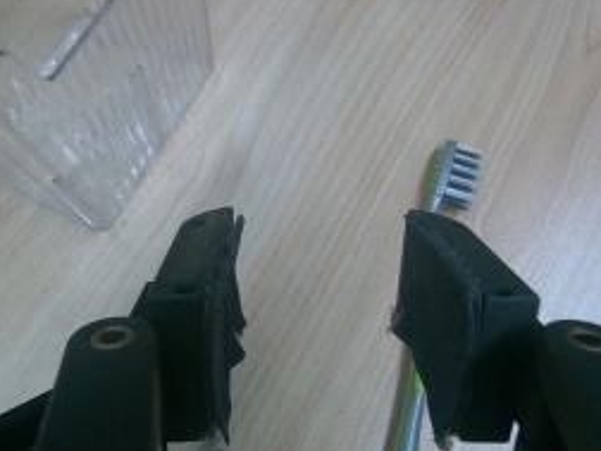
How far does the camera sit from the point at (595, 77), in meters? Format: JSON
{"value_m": 0.249}

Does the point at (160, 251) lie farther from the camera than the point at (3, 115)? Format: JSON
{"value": true}

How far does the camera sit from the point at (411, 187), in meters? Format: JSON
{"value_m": 0.227}

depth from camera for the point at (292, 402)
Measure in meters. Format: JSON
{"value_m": 0.193}

